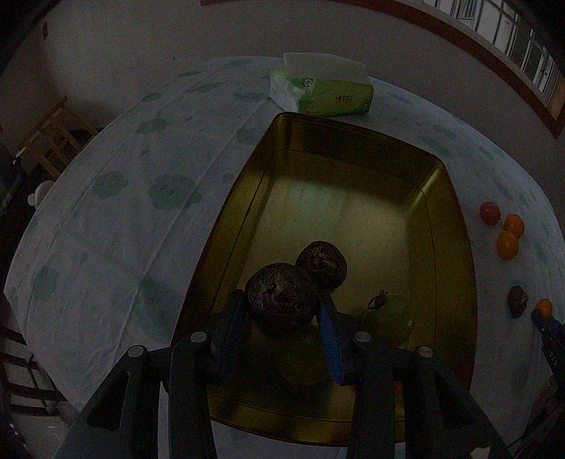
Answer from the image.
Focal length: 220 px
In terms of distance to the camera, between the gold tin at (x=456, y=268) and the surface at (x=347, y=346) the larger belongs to the gold tin at (x=456, y=268).
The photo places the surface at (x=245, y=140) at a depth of 23.3 cm.
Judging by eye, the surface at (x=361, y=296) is 15.0 cm from the camera.
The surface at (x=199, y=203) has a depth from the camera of 18.6 cm.
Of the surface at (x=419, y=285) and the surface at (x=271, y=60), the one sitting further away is the surface at (x=271, y=60).
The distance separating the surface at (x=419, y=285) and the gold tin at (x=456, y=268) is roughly 3.6 cm.
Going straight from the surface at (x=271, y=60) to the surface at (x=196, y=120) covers 34.3 cm.
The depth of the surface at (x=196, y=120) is 25.9 cm.
